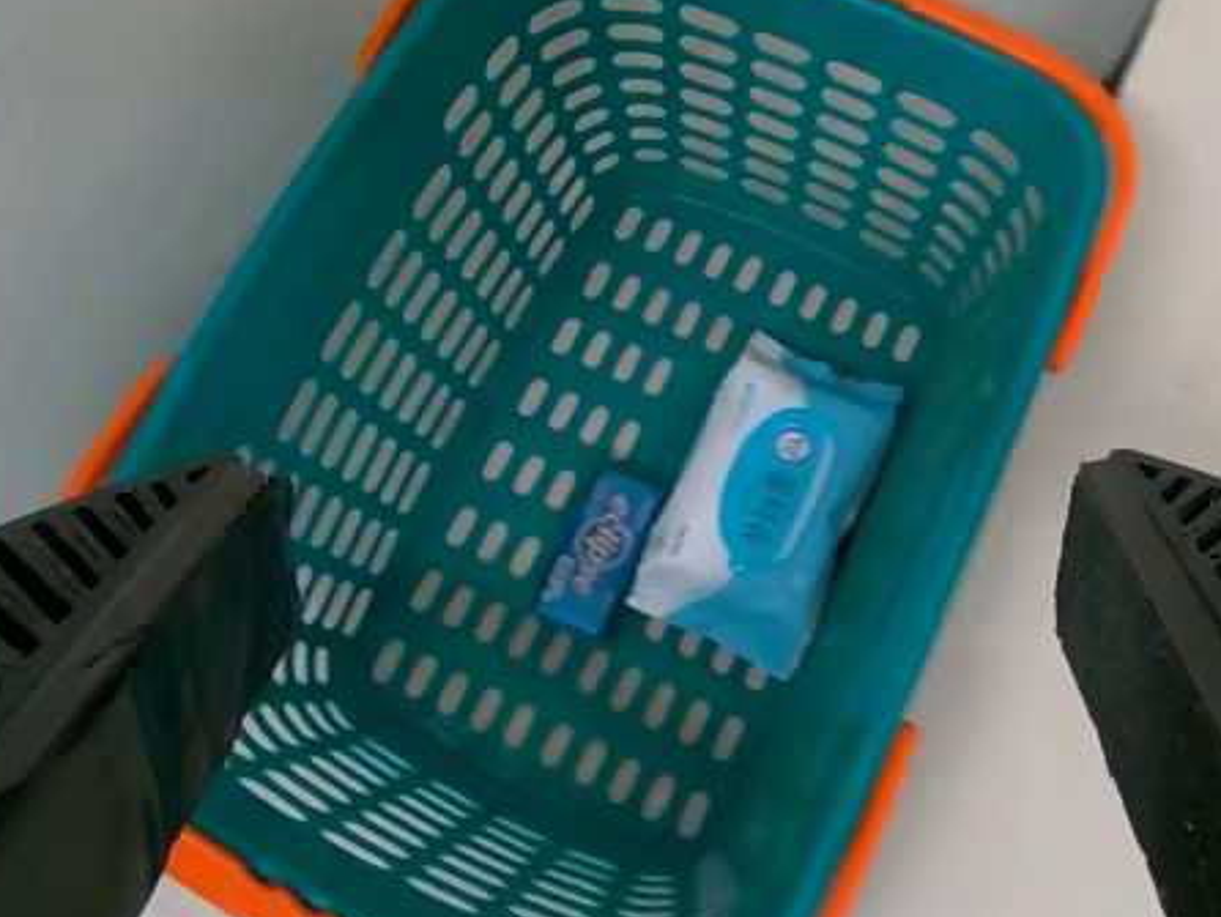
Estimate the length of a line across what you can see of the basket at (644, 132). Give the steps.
Actual size ≈ 25.4 cm
Edge pixels: (207, 318), (939, 611)
Size in pixels = √((939 − 207)² + (611 − 318)²) = 788 px
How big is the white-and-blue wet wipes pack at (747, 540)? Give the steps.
Actual size ≈ 14.4 cm
Edge pixels: (709, 637), (819, 363)
Size in pixels = √((819 − 709)² + (637 − 363)²) = 295 px
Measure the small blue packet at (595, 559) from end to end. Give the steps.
Actual size ≈ 7.3 cm
Edge pixels: (568, 624), (629, 480)
Size in pixels = √((629 − 568)² + (624 − 480)²) = 156 px
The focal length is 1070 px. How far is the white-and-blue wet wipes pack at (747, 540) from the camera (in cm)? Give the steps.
Distance from the camera = focal length × actual size / size in pixels = 1070 × 14.4 / 295 = 52.2 cm
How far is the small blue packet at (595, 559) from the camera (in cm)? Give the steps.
Distance from the camera = focal length × actual size / size in pixels = 1070 × 7.3 / 156 = 50.1 cm
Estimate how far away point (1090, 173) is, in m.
0.378
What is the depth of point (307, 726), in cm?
44.8
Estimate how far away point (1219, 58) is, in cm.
45.5
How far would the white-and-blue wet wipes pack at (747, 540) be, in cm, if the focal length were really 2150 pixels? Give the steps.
Distance from the camera = focal length × actual size / size in pixels = 2150 × 14.4 / 295 = 104.9 cm
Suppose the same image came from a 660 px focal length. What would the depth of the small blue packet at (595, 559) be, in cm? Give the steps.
Distance from the camera = focal length × actual size / size in pixels = 660 × 7.3 / 156 = 30.9 cm
